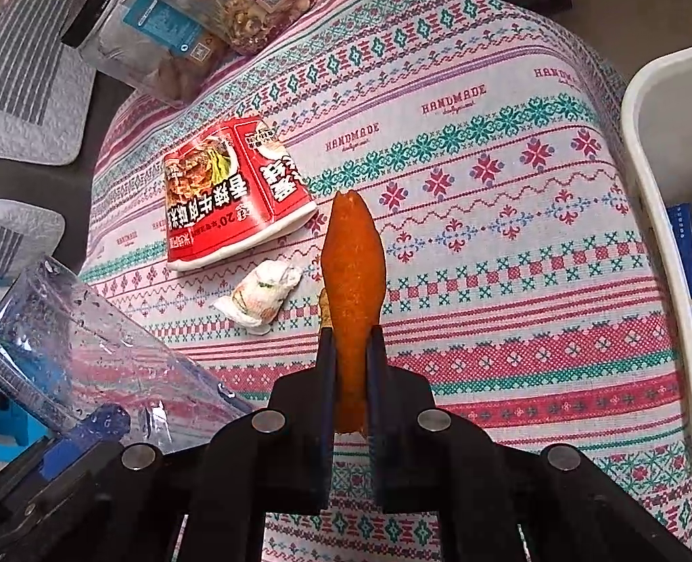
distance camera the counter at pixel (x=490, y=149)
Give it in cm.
20.6 cm.
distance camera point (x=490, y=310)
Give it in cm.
19.8 cm.
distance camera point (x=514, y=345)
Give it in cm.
18.9 cm.
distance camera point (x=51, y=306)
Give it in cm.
14.5 cm.
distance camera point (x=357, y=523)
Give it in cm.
22.1 cm.
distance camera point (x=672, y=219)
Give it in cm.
30.5 cm.
